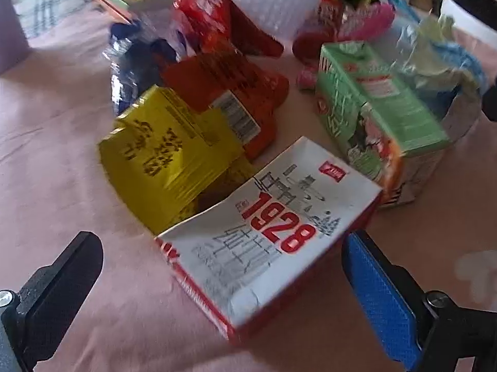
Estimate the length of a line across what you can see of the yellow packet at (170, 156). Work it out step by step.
Actual size ≈ 4.7 cm
Endpoints: (135, 104), (199, 198)
Size in pixels = √((199 - 135)² + (198 - 104)²) = 114 px
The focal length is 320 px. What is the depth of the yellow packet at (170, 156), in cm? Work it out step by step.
Depth = focal length × actual size / size in pixels = 320 × 4.7 / 114 = 13.2 cm
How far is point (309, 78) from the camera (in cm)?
21.8
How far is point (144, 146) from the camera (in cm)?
12.8
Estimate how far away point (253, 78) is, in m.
0.176
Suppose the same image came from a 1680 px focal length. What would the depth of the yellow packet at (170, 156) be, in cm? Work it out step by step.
Depth = focal length × actual size / size in pixels = 1680 × 4.7 / 114 = 69.3 cm
